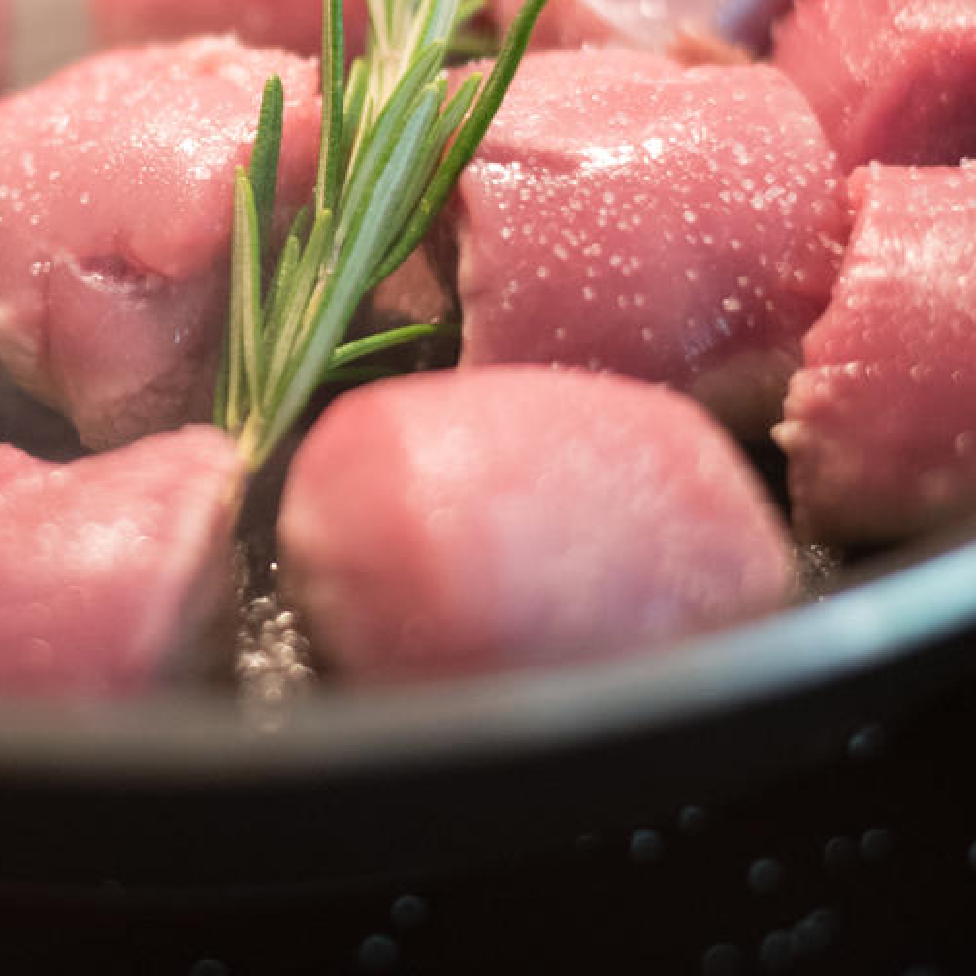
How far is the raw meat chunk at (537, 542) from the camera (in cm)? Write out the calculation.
Edge pixels: (276, 549), (762, 484)
Real size ≈ 4.9 cm
Size in the image = √((762 − 276)² + (549 − 484)²) = 490 px
Focal length ≈ 3300 px
Depth = focal length × real size ÷ size in the image = 3300 × 4.9 ÷ 490 = 33.0 cm
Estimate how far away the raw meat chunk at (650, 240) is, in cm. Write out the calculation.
Edge pixels: (452, 228), (848, 228)
Real size ≈ 4.3 cm
Size in the image = 848 − 452 = 396 px
Depth = focal length × real size ÷ size in the image = 3300 × 4.3 ÷ 396 = 35.8 cm
